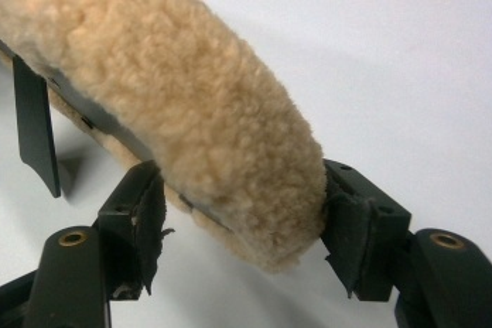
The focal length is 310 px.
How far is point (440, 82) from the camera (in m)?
0.197
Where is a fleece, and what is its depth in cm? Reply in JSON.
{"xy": [149, 54], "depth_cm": 6.3}
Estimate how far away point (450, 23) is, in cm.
22.6
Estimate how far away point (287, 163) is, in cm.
7.6
